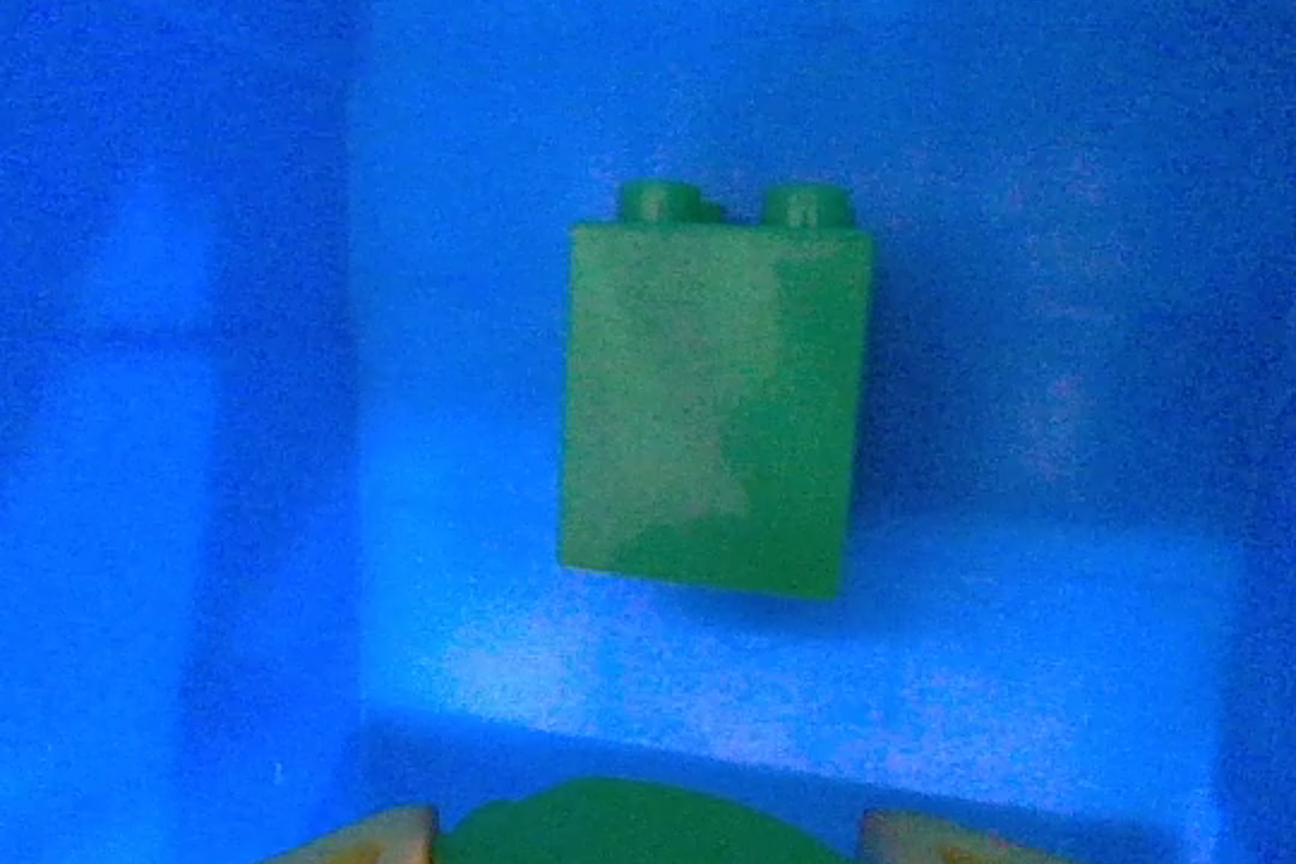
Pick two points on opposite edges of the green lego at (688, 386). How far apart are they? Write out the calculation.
Actual size ~ 3.1 cm
Edge pixels: (566, 381), (858, 393)
Size in pixels = sqrt((858 - 566)**2 + (393 - 381)**2) = 292 px
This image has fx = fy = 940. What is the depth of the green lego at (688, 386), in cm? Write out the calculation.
Depth = focal length * actual size / size in pixels = 940 * 3.1 / 292 = 10.0 cm
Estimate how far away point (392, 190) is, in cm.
13.7
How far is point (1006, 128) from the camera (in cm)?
11.6
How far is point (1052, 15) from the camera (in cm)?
11.2
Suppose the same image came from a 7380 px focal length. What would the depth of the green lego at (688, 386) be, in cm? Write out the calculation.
Depth = focal length * actual size / size in pixels = 7380 * 3.1 / 292 = 78.3 cm
